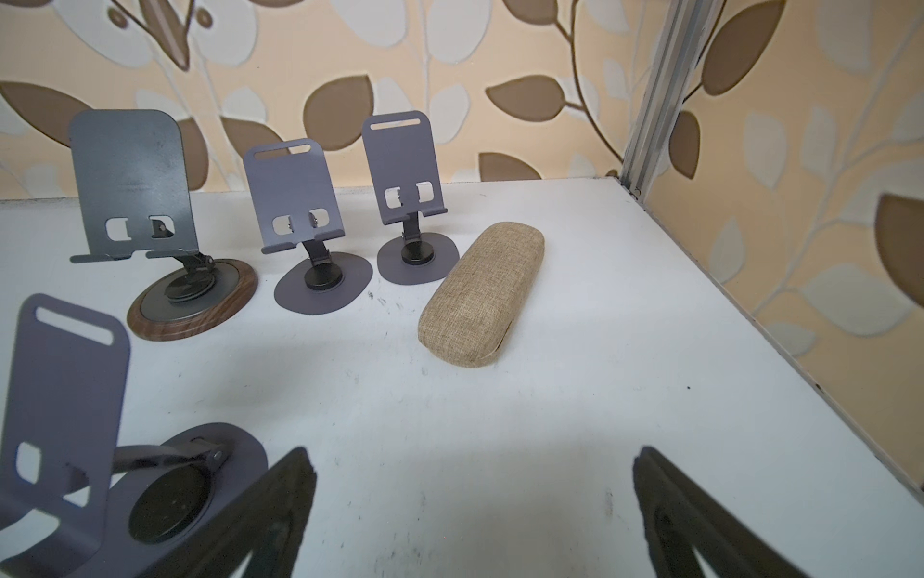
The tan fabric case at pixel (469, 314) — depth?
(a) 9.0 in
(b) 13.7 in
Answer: a
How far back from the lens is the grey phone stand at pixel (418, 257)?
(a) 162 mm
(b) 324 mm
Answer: b
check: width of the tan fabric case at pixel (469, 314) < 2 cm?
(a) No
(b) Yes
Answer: a
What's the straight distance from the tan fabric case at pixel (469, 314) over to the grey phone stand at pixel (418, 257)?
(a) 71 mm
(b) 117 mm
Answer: b
